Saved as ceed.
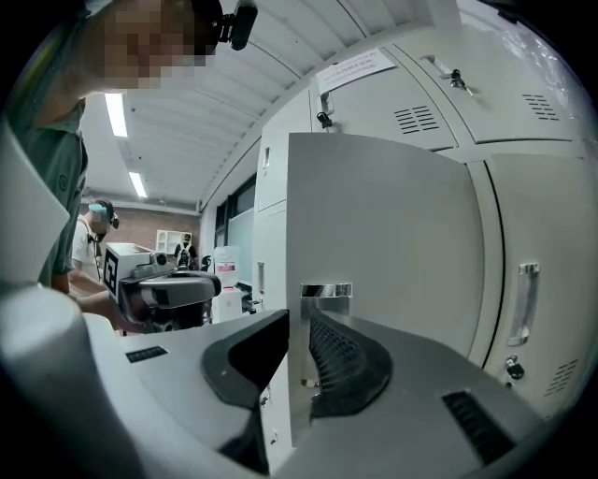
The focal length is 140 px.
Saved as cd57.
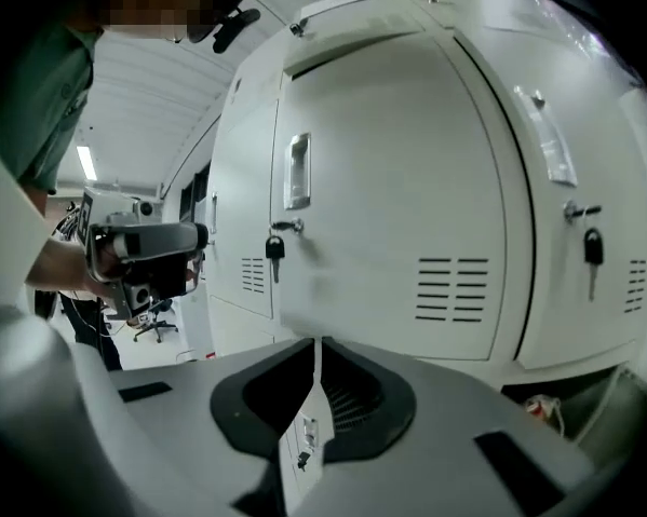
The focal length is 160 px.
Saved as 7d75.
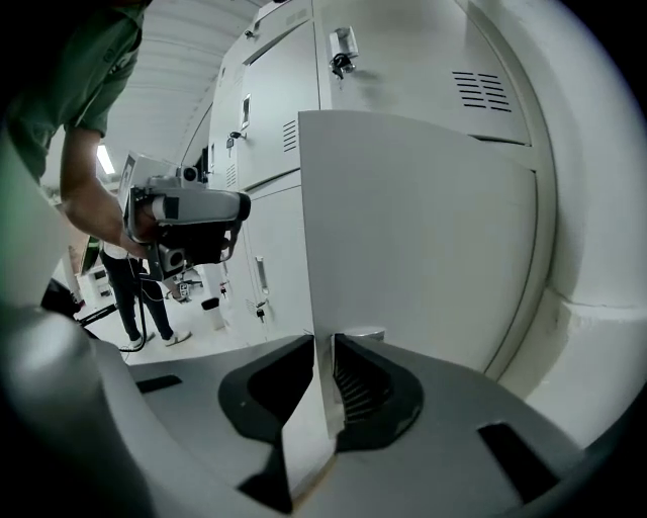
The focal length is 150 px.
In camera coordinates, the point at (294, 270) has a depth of 0.3 meters.
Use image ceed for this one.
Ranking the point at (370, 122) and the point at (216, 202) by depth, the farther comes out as the point at (216, 202).
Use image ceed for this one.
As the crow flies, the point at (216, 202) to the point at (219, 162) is 1.4 meters.
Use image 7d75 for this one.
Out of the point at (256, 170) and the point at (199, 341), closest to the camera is the point at (256, 170).
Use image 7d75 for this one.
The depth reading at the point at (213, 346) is 1.0 meters.
